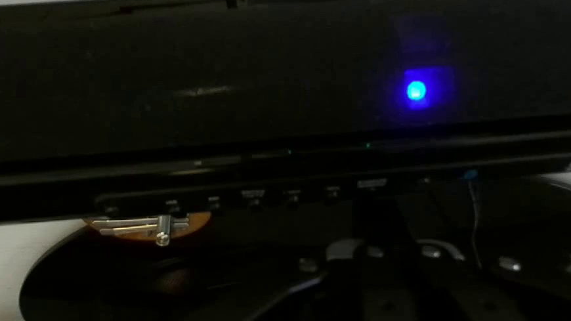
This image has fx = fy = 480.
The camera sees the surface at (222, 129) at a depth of 15.2 centimeters.
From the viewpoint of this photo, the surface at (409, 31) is 16.2 centimeters away.
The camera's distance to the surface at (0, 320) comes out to 32.1 centimeters.
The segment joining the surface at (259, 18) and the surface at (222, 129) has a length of 4.1 centimeters.
